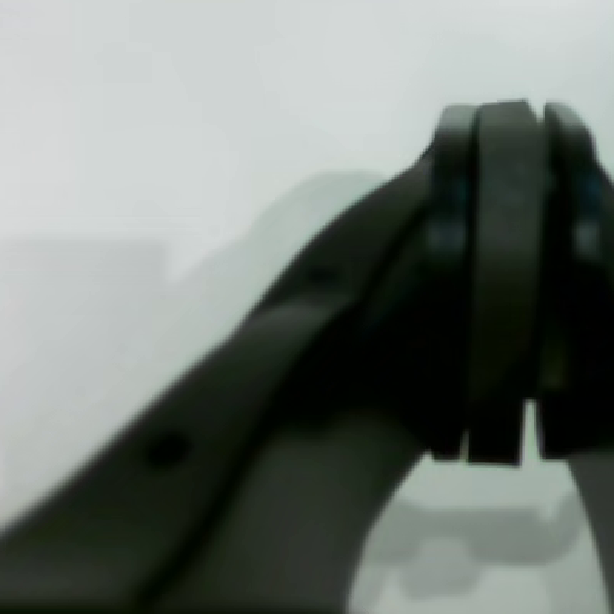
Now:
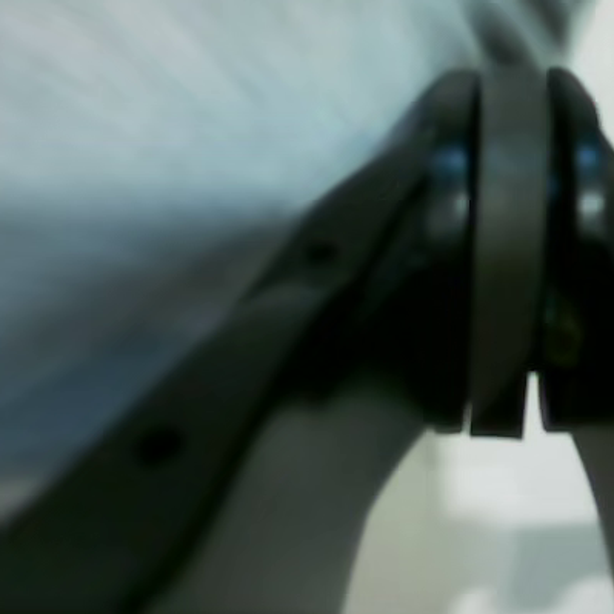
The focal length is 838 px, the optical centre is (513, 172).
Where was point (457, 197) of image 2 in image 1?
on the gripper
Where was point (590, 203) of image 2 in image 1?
on the gripper
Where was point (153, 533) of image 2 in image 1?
on the gripper
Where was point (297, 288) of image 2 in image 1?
on the gripper
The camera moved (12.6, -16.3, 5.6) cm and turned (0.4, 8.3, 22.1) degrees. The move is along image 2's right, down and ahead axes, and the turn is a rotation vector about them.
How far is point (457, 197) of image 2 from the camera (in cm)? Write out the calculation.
Same point in image 1: it moves with the camera, so can't triangulate
Depth by eye ≈ 9.6 cm
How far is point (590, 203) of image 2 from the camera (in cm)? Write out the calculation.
Same point in image 1: it moves with the camera, so can't triangulate
Depth by eye ≈ 9.3 cm
